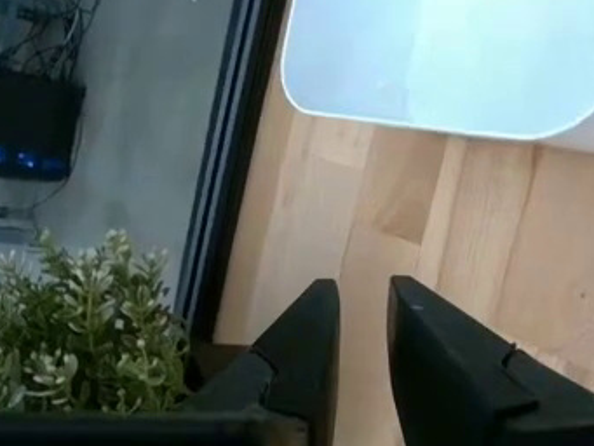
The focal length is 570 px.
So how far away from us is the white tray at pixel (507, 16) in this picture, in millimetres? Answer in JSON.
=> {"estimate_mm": 256}
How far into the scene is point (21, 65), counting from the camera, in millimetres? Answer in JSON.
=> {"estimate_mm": 2790}
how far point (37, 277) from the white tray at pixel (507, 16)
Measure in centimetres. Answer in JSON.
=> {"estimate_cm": 24.3}
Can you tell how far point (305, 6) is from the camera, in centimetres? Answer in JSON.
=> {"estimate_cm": 24.3}
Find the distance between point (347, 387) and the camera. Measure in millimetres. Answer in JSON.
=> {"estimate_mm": 314}
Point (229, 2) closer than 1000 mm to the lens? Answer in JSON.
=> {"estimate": false}
